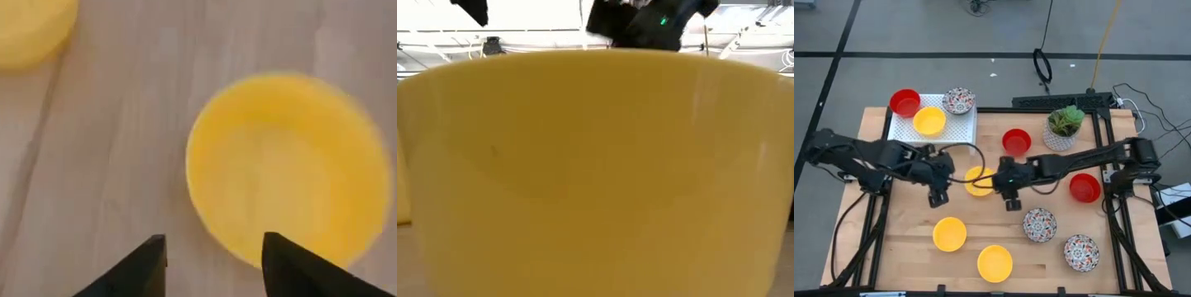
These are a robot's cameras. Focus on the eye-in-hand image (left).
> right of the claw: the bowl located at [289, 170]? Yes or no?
yes
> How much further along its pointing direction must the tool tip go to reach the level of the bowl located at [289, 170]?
132 millimeters
